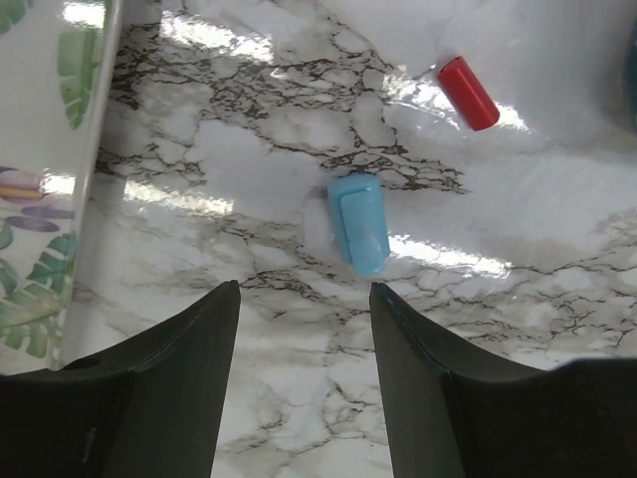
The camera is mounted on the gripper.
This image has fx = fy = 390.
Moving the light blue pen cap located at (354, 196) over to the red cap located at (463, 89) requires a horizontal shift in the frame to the right.
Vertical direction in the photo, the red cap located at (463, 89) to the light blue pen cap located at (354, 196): down.
